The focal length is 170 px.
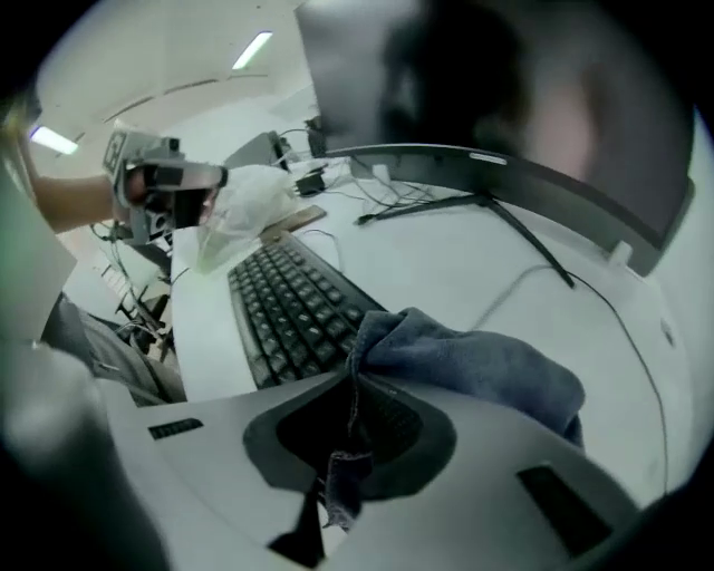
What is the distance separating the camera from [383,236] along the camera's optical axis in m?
0.258

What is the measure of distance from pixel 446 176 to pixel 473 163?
2.65 inches

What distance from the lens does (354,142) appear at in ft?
0.843

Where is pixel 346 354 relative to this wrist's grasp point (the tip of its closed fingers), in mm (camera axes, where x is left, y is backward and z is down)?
(1, -23, 0)

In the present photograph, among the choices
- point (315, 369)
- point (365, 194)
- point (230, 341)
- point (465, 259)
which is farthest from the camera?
point (365, 194)

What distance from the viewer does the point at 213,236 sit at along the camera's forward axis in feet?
0.938

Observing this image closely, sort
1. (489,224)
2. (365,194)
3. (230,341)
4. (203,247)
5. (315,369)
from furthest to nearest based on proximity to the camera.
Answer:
(365,194) > (203,247) > (489,224) > (230,341) > (315,369)

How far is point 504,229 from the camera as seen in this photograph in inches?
8.62

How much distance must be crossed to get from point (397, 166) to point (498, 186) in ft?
0.763

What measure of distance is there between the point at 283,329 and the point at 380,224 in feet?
0.751

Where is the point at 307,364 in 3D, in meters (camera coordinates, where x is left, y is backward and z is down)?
(0.041, -0.130, 0.064)

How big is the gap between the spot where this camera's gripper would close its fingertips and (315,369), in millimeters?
36

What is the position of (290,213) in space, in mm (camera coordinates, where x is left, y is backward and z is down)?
(166, -389, -186)

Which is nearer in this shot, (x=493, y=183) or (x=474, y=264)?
(x=474, y=264)

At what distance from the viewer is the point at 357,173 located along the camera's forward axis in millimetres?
450

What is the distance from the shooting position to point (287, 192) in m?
0.374

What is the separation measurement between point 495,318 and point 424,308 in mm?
76

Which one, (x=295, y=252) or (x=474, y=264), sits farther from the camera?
(x=295, y=252)

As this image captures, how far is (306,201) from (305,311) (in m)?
0.406

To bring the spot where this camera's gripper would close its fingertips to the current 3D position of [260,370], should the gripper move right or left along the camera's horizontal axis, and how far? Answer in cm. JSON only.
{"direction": "left", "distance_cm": 8.1}

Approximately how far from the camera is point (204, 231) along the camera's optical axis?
27.5cm

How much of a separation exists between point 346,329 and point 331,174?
0.583 metres

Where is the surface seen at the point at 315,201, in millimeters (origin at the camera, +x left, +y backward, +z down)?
(115, -431, -239)

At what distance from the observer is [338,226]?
306mm

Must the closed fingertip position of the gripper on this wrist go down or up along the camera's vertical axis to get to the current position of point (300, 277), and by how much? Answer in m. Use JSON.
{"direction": "up", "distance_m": 0.065}

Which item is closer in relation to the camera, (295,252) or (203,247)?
(295,252)

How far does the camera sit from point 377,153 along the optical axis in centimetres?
25.1
